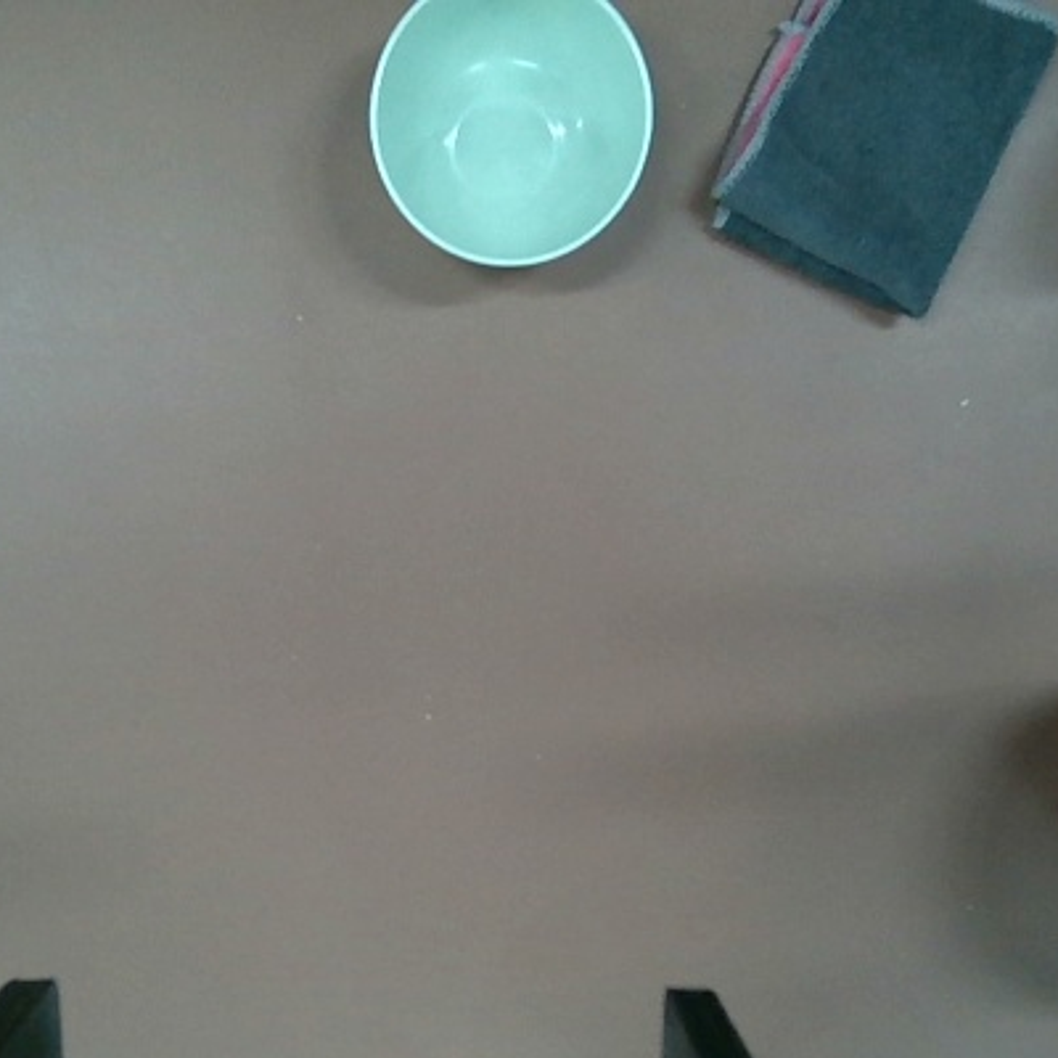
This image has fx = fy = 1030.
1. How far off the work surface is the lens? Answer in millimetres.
The camera is at 521 mm.
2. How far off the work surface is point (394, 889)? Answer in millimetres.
Its height is 0 mm.
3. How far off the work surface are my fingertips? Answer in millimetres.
The drop is 373 mm.
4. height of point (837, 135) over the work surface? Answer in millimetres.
Its height is 16 mm.
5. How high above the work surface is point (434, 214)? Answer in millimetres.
Its height is 26 mm.
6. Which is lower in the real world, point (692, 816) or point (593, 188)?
Point (692, 816) is lower.
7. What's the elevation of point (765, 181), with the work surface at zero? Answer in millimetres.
Its height is 19 mm.
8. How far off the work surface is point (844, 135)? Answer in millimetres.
It's 16 mm up.
